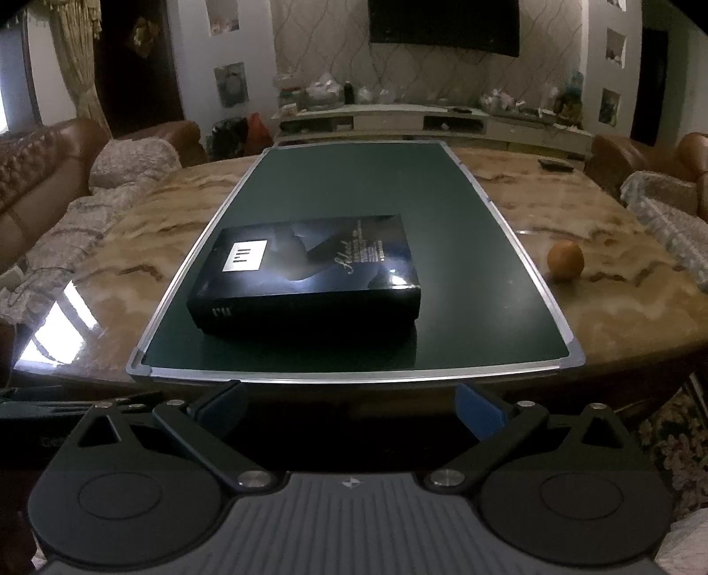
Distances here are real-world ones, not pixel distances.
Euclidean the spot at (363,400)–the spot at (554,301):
29 centimetres
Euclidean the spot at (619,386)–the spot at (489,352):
24 centimetres
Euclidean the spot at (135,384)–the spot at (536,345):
49 centimetres
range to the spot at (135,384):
34 centimetres
